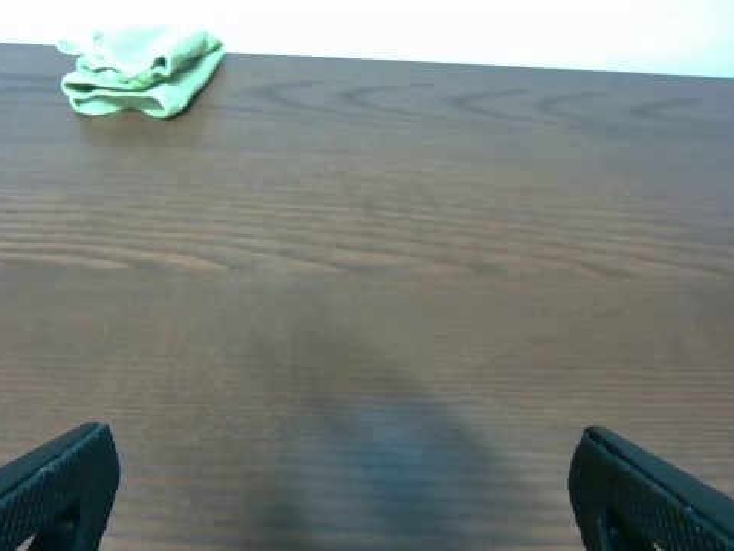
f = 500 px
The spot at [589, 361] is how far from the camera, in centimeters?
29.2 cm
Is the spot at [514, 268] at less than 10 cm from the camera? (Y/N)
N
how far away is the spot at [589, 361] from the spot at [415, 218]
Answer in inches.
6.0 in
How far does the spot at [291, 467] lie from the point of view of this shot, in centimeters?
22.9 cm
